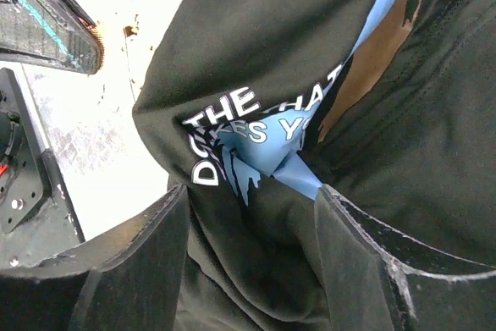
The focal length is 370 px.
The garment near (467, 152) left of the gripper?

no

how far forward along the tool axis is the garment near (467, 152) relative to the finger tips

2.6 centimeters

